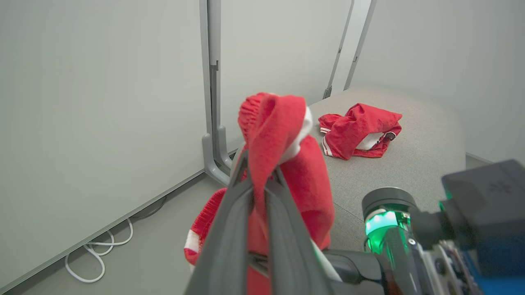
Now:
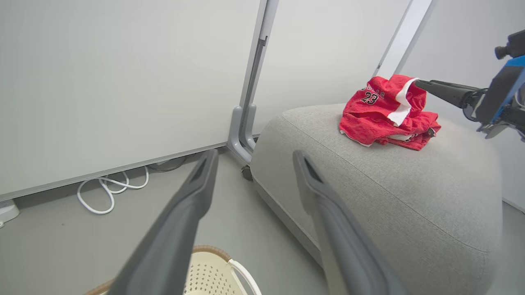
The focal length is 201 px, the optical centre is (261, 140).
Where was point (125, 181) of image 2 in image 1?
[110, 239]
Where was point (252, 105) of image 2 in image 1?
[220, 127]
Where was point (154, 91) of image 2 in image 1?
[112, 151]
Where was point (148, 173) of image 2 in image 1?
[131, 223]
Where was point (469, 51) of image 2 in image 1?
[420, 23]
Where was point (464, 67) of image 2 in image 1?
[418, 40]
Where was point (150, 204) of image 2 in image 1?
[140, 257]
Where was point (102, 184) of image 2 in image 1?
[88, 249]
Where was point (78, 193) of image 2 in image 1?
[67, 265]
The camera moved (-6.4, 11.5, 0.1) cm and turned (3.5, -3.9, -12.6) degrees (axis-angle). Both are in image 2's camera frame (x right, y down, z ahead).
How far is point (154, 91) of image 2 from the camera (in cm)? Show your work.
Match in image 1: (112, 151)
Lens distortion: small
Without the rotation = (112, 151) rotated by (-3.5, 3.9, 12.6) degrees = (132, 133)
Disparity in y = 133 − 91 = 42 px
Pixels from centre = 133 − 140 = -7 px
Depth = (focal length × move down − pixels from centre × move ahead) ÷ disparity = (201 × 11.5 − (-7) × 0.1) ÷ 42 = (2311.5 − (-0.7)) ÷ 42 = 2312.2 ÷ 42 = 55.1 cm
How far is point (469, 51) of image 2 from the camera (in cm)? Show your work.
Match in image 1: (420, 23)
Lens distortion: too large to triangulate
Depth ≈ 98.0 cm
